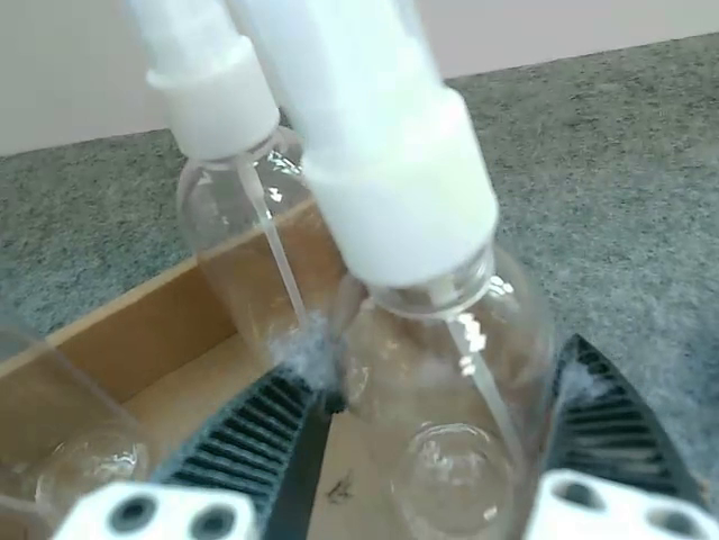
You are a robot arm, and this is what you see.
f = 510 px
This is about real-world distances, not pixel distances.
Question: What's the straight distance from pixel (94, 45) over to pixel (191, 37)? Write numbers in words.
Answer: twenty-five centimetres

Question: What is the depth value of pixel (152, 358)? Write numbers in words.
Answer: nineteen centimetres

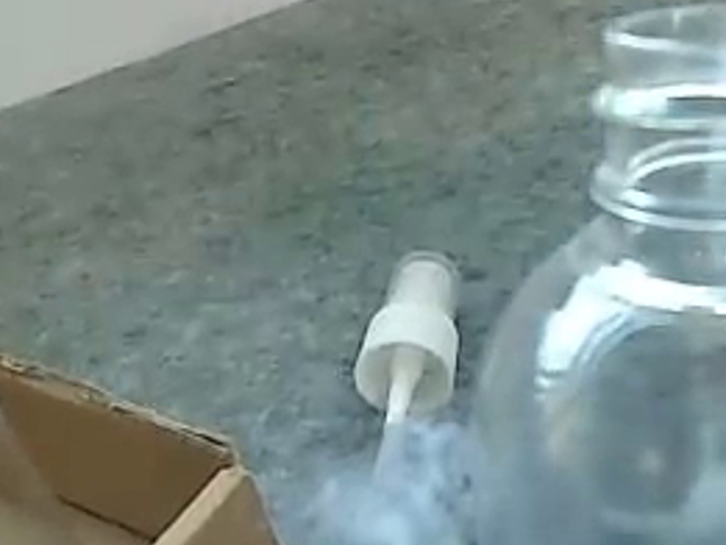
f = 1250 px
Question: What's the straight distance from pixel (443, 387) over to pixel (98, 45)? Write numbers in words.
Answer: twenty-three centimetres

Question: What is the depth value of pixel (443, 387)? Write numbers in words.
Answer: twenty-nine centimetres

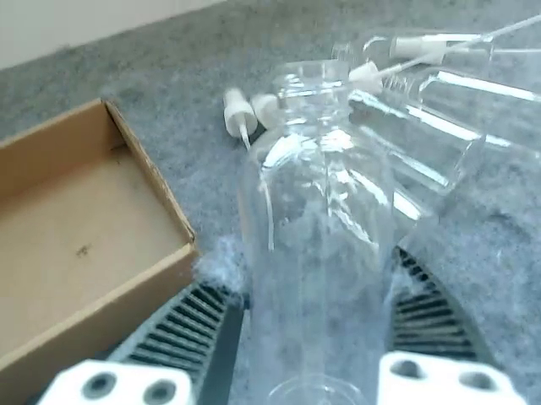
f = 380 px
Question: What's the straight distance from the cardboard box near (77, 212) over to pixel (449, 337)? Write numbers in words.
Answer: twenty-four centimetres

Question: What is the depth value of pixel (86, 126)? Write numbers in words.
Answer: twenty-seven centimetres

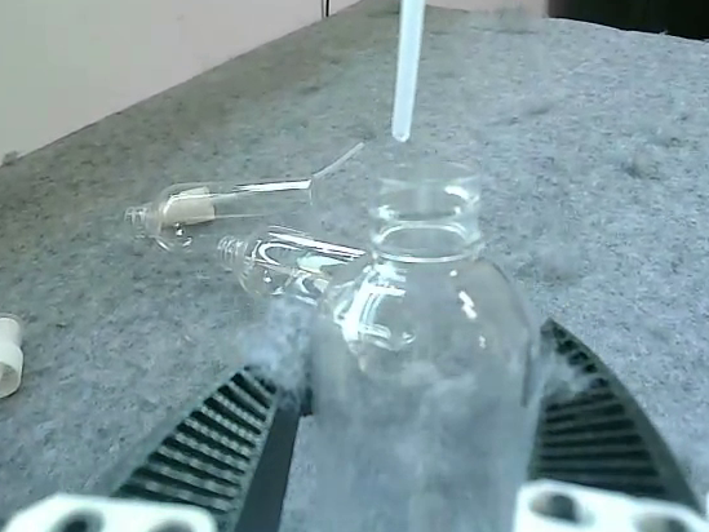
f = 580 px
Question: What's the straight distance from pixel (169, 499) over to pixel (632, 132)? Write numbers in words.
Answer: forty-one centimetres

Question: What is the depth value of pixel (136, 364)? Write numbers in words.
Answer: twenty-eight centimetres

